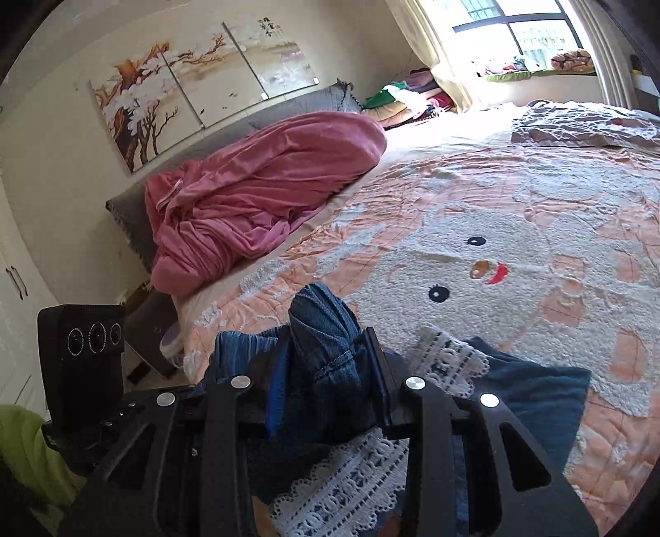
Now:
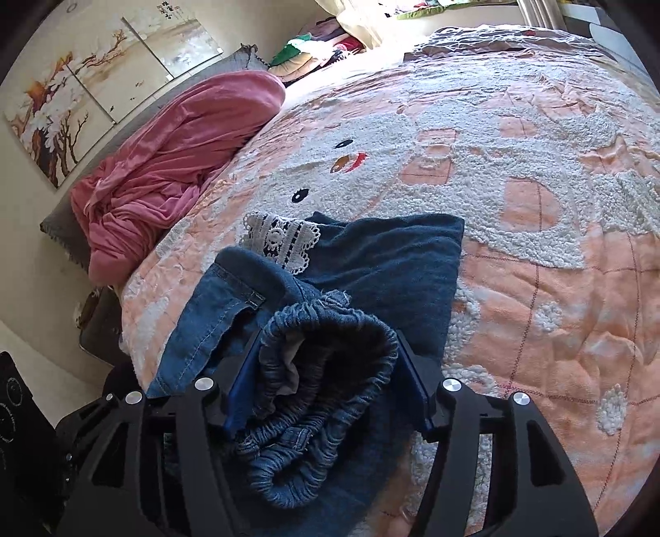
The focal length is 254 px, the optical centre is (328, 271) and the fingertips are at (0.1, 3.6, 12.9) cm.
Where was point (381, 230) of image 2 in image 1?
[539, 375]
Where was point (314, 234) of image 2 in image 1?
[483, 365]
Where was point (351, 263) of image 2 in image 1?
[511, 397]
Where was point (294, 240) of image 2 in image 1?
[463, 364]
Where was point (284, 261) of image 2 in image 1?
[449, 382]
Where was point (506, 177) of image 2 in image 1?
[618, 329]
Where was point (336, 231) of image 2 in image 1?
[500, 364]
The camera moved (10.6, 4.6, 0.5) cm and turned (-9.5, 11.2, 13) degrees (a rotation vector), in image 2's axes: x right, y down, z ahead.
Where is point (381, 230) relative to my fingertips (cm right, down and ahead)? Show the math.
Same point in image 1: (539, 375)
Lens distortion: too large to triangulate
Depth by eye ≈ 15.1 cm
Right of the camera = (x - centre x) · depth / focal length = (381 - 328) · 15.1 / 254 = 3.2 cm
Down from the camera = (y - centre y) · depth / focal length = (230 - 271) · 15.1 / 254 = -2.4 cm
Offset = (right, down, depth) - fingertips = (3.2, -2.4, 15.1) - (0.1, 3.6, 12.9) = (3.1, -6.0, 2.2) cm
Between the fingers? no
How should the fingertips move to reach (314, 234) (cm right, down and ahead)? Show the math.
Same point in image 1: (483, 365)
Lens distortion: too large to triangulate
Depth by eye ≈ 17.2 cm
Right of the camera = (x - centre x) · depth / focal length = (314 - 328) · 17.2 / 254 = -0.9 cm
Down from the camera = (y - centre y) · depth / focal length = (234 - 271) · 17.2 / 254 = -2.5 cm
Offset = (right, down, depth) - fingertips = (-0.9, -2.5, 17.2) - (0.1, 3.6, 12.9) = (-1.0, -6.1, 4.3) cm
Between the fingers? no
